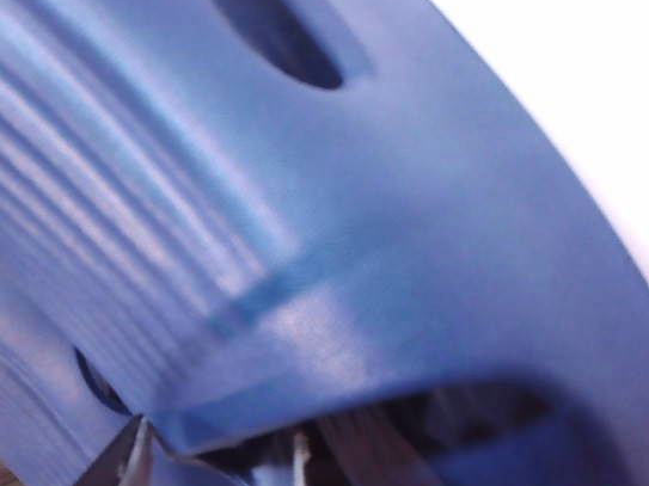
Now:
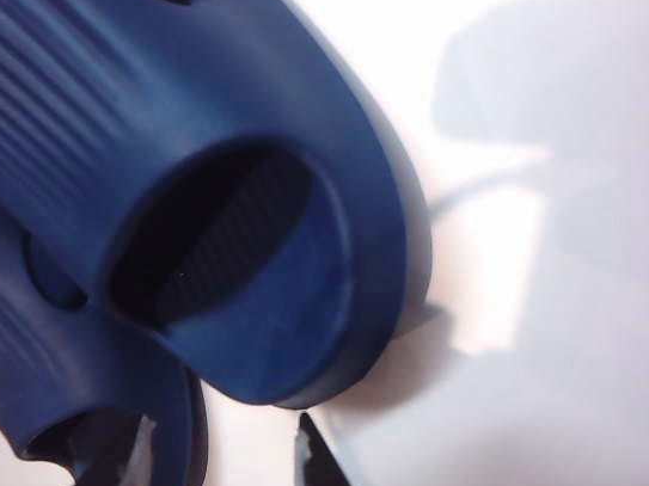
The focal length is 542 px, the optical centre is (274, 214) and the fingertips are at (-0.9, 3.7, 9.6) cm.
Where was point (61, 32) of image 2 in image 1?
[129, 149]
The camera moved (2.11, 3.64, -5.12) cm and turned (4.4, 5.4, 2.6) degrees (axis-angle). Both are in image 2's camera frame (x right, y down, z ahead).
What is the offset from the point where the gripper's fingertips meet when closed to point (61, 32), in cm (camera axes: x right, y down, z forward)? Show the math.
In image 1: (129, 149)
Lens distortion: small
Corrected for the turn = (129, 149) rotated by (-4.4, -5.4, -2.6) degrees = (72, 198)
Disparity in y = 198 - 32 = 166 px
Pixels from centre = 198 - 214 = -16 px
Depth = (focal length * move down - pixels from centre * move ahead) / disparity = (542 * 3.64 - (-16) * (-5.12)) / 166 = (1972.88 - 81.92) / 166 = 1890.96 / 166 = 11.4 cm
Right of the camera = (x - centre x) * depth / focal length = (61 - 274) * 11.4 / 542 = -4.5 cm
Down from the camera = (y - centre y) * depth / focal length = (32 - 214) * 11.4 / 542 = -3.8 cm
From the fingertips = (right, down, depth) - fingertips = (-4.5, -3.8, 11.4) - (-0.9, 3.7, 9.6) = (-3.6, -7.5, 1.8) cm
Between the fingers? no
